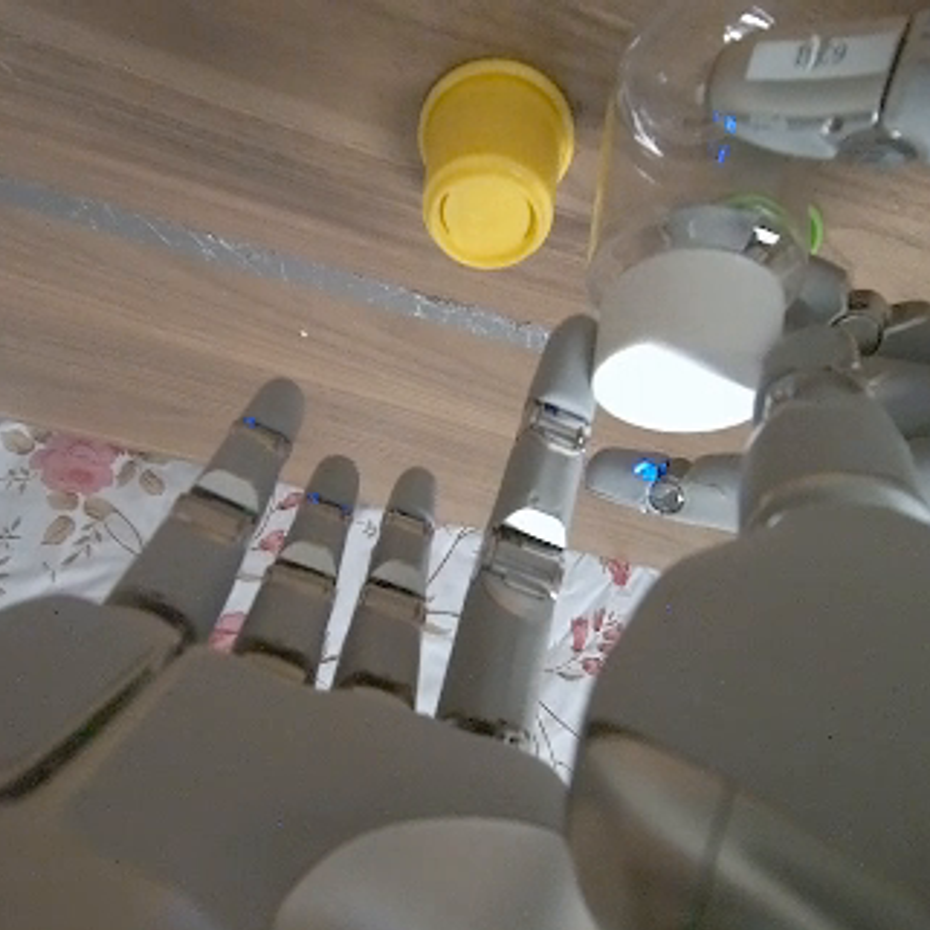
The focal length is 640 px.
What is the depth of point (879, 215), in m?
0.24
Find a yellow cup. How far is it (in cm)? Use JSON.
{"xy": [493, 166], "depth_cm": 20.1}
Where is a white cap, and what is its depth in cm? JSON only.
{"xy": [682, 343], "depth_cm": 12.8}
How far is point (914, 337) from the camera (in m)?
0.15
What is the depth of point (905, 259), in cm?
25.2
